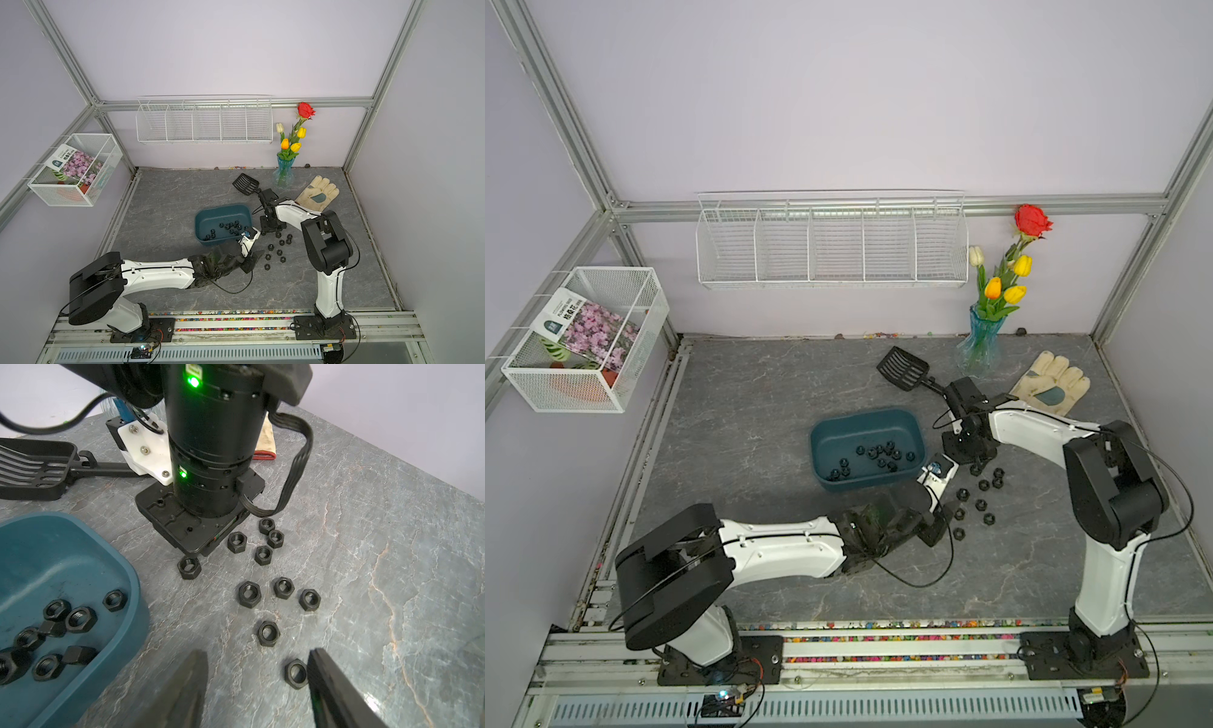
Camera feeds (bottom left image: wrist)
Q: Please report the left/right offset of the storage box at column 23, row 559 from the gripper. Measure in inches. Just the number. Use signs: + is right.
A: -9.0
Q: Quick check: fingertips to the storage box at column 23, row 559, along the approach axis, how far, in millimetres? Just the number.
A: 111
